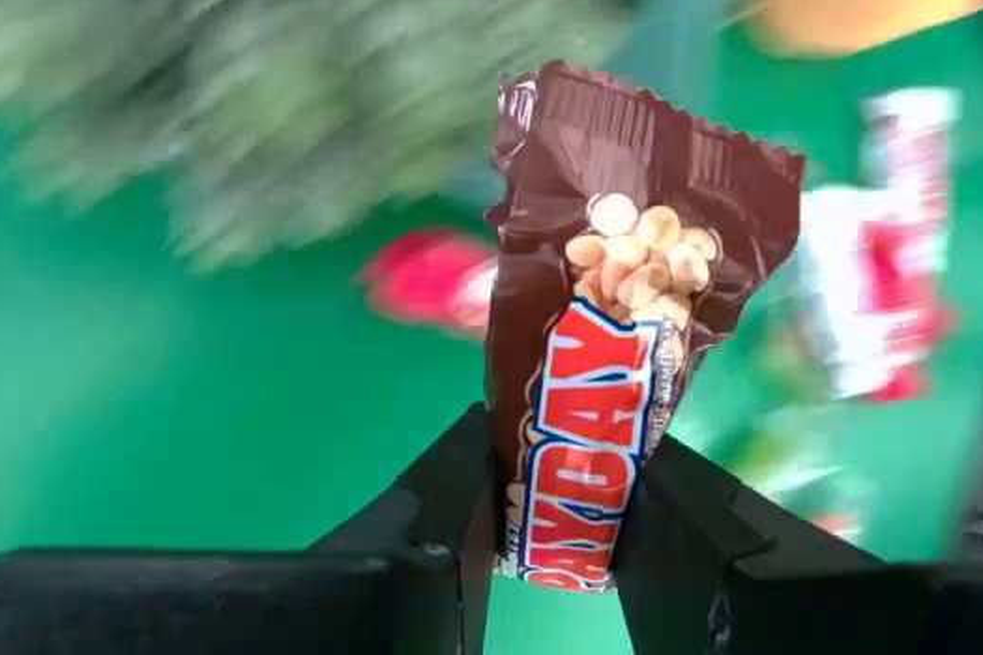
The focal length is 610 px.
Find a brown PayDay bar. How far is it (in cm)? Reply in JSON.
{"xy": [645, 216], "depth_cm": 7.1}
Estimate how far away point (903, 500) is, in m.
0.319
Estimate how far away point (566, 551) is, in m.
0.087
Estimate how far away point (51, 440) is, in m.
0.160
